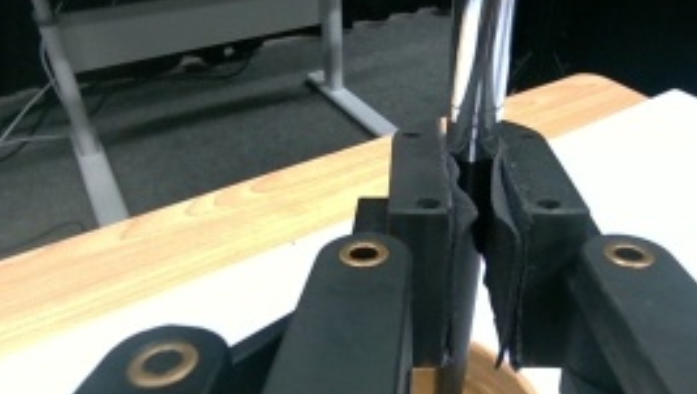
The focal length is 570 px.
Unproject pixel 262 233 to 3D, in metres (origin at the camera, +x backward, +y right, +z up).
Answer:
(-0.377, -0.054, -0.024)

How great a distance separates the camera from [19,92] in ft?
6.199

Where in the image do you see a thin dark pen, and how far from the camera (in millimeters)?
(481, 24), 93 millimeters

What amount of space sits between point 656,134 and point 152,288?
0.394 meters

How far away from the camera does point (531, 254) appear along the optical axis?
81 mm

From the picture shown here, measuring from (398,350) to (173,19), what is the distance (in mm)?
1733

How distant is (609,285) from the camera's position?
0.216 ft

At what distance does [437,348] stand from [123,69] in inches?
82.92

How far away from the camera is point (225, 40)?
1752 millimetres

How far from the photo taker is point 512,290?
3.33 inches

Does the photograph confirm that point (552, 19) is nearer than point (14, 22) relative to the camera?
Yes

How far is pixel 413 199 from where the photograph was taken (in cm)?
8.5

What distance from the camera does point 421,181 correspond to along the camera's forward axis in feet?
0.296

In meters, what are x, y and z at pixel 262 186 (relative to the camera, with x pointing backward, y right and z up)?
(-0.425, -0.061, 0.008)

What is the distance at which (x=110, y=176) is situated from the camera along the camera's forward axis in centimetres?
153.6

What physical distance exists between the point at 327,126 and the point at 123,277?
1441 millimetres

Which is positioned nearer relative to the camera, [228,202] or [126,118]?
[228,202]
